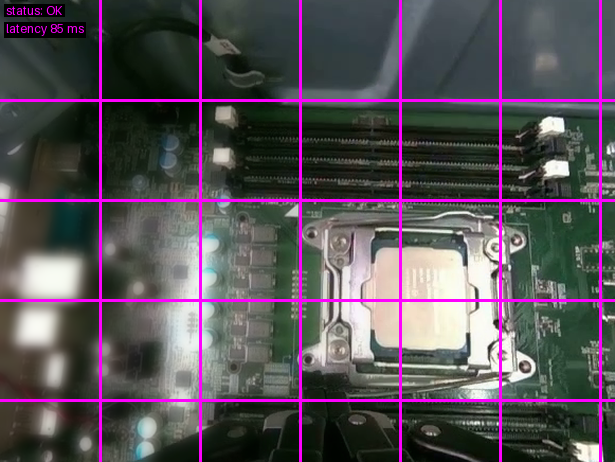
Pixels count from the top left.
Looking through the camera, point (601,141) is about 20.5 centimetres away.
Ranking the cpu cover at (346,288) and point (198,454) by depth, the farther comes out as the cpu cover at (346,288).
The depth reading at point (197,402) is 17.8 centimetres.
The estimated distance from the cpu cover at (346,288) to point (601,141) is 14.6 centimetres.
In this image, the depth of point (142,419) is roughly 16.8 centimetres.
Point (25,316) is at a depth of 15.6 centimetres.
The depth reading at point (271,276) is 18.3 centimetres.
